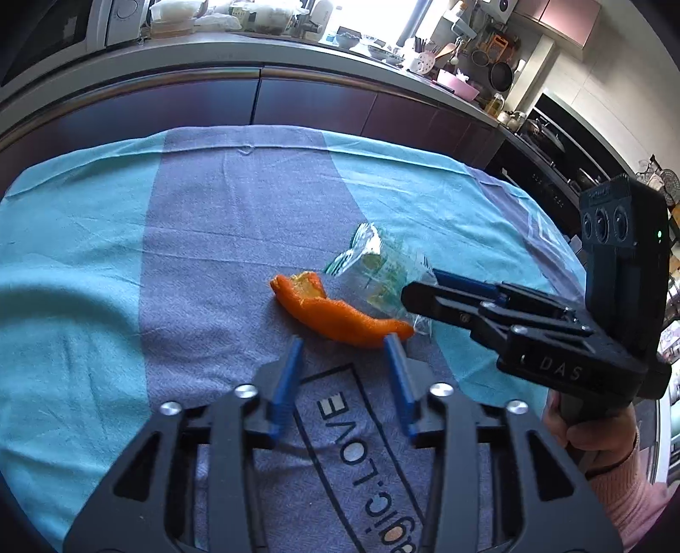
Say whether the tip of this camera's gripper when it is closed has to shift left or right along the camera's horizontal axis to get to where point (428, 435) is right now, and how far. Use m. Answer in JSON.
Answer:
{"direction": "right", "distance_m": 0.025}

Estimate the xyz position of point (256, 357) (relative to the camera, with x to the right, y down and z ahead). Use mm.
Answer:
(-42, 40, 118)

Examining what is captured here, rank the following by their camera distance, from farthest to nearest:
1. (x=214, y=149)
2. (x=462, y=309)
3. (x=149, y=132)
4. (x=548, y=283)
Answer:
(x=149, y=132) → (x=548, y=283) → (x=214, y=149) → (x=462, y=309)

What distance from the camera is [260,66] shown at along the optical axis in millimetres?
364

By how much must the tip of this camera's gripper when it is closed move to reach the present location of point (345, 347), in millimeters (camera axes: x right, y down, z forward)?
(2, 4, 8)

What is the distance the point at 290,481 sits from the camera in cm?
8.7

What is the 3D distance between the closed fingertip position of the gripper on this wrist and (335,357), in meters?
0.009

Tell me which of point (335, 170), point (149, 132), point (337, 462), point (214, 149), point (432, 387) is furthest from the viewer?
point (149, 132)

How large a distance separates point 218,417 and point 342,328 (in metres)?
0.077

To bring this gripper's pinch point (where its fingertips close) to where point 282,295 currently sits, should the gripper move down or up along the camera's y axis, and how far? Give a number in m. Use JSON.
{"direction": "up", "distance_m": 0.024}

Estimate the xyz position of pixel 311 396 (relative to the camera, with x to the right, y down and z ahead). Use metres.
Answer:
(-0.015, 0.058, 0.116)

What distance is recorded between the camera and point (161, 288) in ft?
0.388

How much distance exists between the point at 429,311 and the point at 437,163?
0.947ft

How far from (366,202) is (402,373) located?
0.170 meters

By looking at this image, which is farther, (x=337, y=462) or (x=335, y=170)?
(x=335, y=170)

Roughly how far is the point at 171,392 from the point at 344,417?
3.30 inches

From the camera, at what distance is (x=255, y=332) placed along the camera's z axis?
4.94 inches

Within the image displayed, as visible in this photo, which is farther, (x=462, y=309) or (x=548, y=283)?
(x=548, y=283)

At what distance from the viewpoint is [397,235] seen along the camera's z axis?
8.39 inches

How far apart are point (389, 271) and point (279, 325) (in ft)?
0.232

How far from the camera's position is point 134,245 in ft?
0.406

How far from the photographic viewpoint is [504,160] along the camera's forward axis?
1.178m

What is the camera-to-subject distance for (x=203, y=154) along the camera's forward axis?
0.191 meters

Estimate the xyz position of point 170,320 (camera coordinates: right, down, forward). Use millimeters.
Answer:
(-87, 23, 110)

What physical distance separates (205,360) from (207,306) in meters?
0.029

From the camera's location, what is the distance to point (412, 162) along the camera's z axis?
1.031 feet

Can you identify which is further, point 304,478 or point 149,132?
point 149,132
